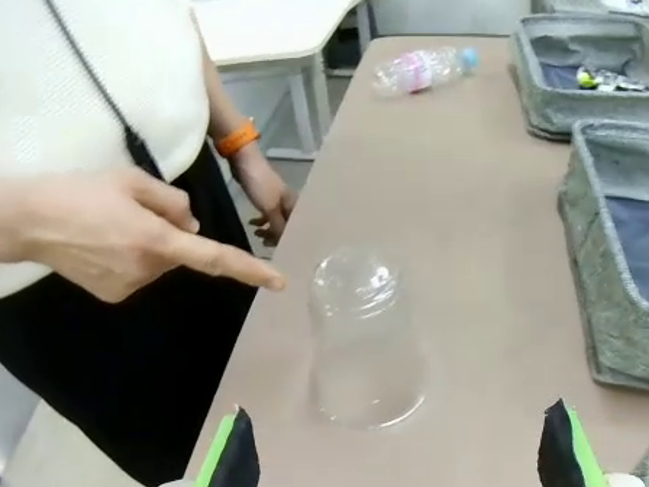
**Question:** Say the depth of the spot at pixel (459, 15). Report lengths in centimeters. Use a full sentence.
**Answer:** The spot at pixel (459, 15) appears at a camera distance of 297.7 centimeters.

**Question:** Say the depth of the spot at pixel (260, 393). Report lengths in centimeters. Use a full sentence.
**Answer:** The depth of the spot at pixel (260, 393) is 38.7 centimeters.

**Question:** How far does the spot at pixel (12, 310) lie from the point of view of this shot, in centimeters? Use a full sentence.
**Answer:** The spot at pixel (12, 310) has a depth from the camera of 39.7 centimeters.

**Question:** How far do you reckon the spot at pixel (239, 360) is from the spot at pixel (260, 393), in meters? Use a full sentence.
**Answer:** The spot at pixel (260, 393) lies at a distance from the spot at pixel (239, 360) of about 0.039 meters.

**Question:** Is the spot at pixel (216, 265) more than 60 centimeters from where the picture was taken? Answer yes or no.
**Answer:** no

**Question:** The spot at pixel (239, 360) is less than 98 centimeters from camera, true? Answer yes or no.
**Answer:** yes

